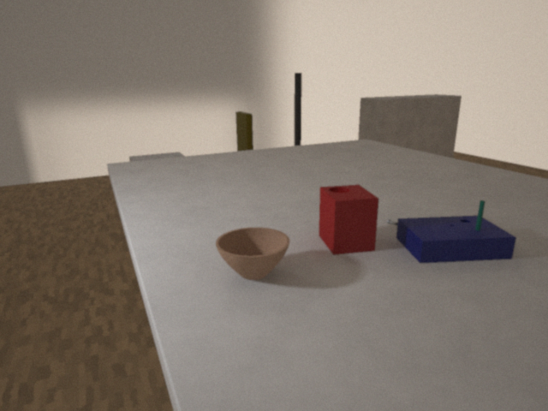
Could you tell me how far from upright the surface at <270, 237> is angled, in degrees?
25
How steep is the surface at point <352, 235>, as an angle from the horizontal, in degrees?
90
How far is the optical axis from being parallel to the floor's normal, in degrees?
72
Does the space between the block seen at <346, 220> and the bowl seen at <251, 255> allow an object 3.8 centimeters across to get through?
yes
